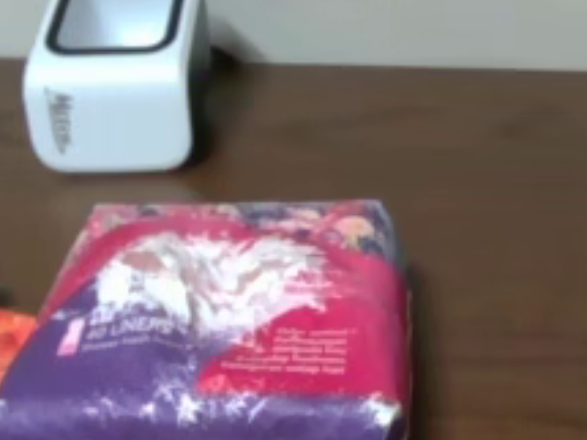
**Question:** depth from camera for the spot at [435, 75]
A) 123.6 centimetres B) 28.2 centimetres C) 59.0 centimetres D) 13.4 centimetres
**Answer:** C)

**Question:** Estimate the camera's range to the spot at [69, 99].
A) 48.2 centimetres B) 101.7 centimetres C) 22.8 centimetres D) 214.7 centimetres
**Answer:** A)

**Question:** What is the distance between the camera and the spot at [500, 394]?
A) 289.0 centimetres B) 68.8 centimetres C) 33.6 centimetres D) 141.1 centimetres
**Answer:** C)

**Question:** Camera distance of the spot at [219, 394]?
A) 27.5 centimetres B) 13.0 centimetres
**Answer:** A)

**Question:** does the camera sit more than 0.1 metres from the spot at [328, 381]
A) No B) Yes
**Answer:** B)

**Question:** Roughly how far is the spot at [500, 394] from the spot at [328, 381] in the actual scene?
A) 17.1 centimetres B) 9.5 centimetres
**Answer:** B)

